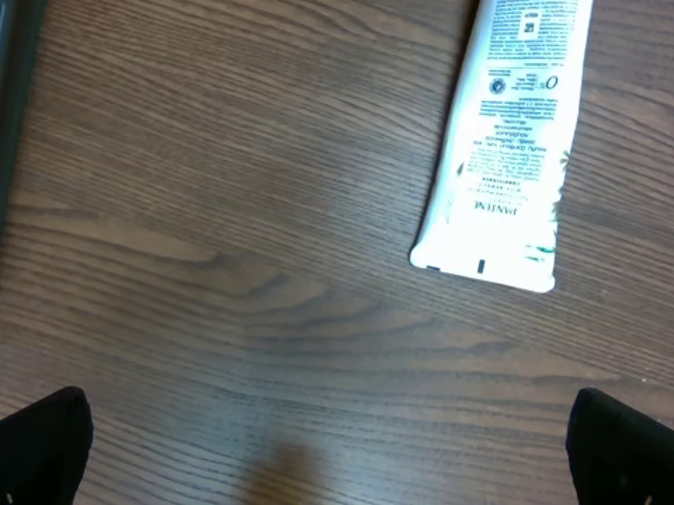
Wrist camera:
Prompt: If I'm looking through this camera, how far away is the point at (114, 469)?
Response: About 0.278 m.

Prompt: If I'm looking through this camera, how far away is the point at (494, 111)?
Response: About 0.239 m.

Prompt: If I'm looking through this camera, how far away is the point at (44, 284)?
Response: About 0.270 m.

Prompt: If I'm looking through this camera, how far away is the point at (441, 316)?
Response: About 0.273 m.

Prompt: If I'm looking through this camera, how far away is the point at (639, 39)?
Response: About 0.263 m.

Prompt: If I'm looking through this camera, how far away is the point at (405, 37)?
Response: About 0.262 m.

